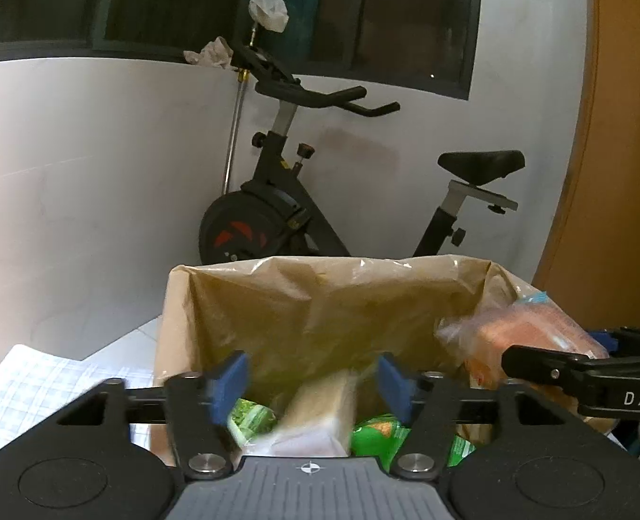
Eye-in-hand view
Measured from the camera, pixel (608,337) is 19 cm away.
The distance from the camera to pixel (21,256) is 74 cm.
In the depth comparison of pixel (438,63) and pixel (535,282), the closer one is pixel (535,282).
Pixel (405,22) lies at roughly 113 cm from the camera.
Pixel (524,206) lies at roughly 103 cm from the camera.
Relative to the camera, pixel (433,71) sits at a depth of 112 cm.
